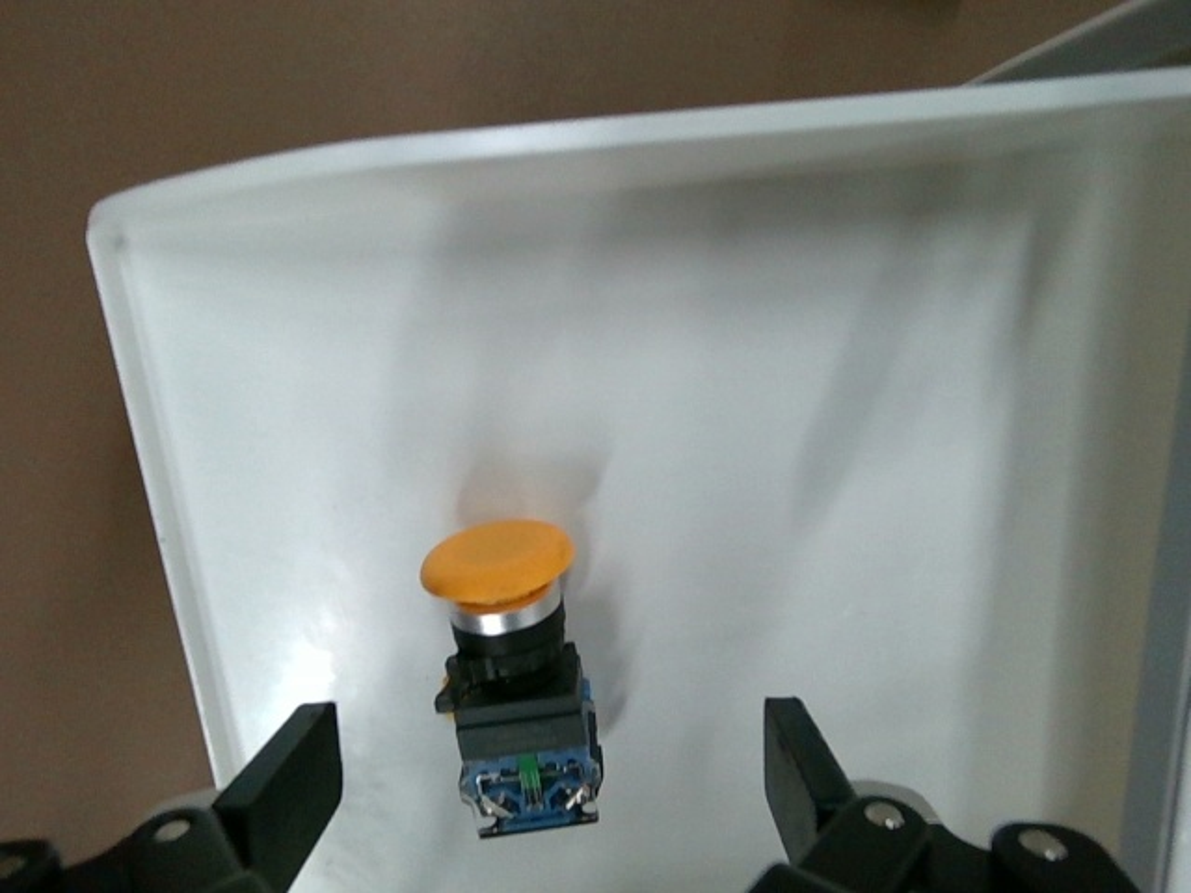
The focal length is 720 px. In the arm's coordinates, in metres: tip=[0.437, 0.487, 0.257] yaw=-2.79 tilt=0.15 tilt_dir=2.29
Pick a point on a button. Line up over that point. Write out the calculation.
Button: at (507, 655)
Spot straight below the gripper: (553, 679)
Offset right in the picture ≈ -0.010 m
Offset up in the picture ≈ 0.008 m
Picture right, in the arm's axes = (cos(yaw), sin(yaw)) = (cos(-2.79), sin(-2.79)) = (-0.939, -0.344)
Picture up, in the arm's axes = (-sin(yaw), cos(yaw)) = (0.344, -0.939)
Move = offset right × picture right + offset up × picture up = -0.010 × (-0.939, -0.344) + 0.008 × (0.344, -0.939) = (0.012, -0.004) m
Target = tip + move = (0.437, 0.487) + (0.012, -0.004) = (0.449, 0.483) m
Length of the move = √(0.012² + (-0.004)²) = 0.013 m
Already lined up (within 0.02 m)? 0.013 < 0.02, so yes
